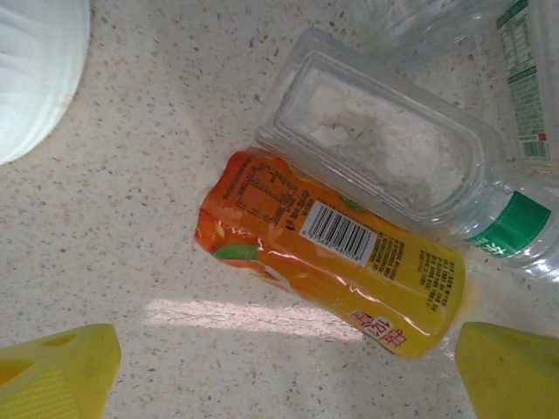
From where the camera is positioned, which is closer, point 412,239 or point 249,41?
point 412,239

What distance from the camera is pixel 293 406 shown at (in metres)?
0.238

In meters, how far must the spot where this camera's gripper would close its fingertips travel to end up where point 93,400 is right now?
0.049

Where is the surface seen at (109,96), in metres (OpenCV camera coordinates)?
(-0.112, -0.077, 0.223)

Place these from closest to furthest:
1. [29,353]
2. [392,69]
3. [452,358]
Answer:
[29,353]
[392,69]
[452,358]

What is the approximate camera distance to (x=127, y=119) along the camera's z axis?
0.732 ft

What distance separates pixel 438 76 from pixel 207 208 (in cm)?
14.4

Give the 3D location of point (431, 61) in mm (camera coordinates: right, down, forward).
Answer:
(83, -83, 186)

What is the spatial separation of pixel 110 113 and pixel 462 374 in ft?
0.776

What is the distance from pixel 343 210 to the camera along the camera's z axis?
16.2cm

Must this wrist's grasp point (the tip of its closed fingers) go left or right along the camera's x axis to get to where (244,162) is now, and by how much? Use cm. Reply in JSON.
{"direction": "left", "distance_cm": 1.9}

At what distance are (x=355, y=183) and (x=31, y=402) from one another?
0.130 meters

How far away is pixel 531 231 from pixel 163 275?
215 mm

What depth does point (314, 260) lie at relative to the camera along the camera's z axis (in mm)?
155

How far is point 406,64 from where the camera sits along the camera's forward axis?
18.9 centimetres

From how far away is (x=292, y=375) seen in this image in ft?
0.767

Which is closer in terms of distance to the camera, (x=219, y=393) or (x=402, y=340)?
(x=402, y=340)

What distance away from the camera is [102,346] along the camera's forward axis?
8.6 centimetres

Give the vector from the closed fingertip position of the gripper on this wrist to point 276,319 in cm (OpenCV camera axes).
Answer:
(-0.4, 3.7, 13.6)

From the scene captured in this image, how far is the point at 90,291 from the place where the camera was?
25.2 cm

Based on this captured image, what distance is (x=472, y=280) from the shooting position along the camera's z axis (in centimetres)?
20.2

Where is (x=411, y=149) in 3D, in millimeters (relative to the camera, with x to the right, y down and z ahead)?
(56, -27, 147)

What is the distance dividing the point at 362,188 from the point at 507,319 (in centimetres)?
13.3

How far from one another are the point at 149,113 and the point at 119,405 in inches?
8.80

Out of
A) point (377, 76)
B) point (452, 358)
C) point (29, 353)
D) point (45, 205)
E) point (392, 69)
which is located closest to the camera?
point (29, 353)

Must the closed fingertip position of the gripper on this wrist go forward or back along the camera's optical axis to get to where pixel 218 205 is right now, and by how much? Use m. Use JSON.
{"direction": "forward", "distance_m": 0.063}
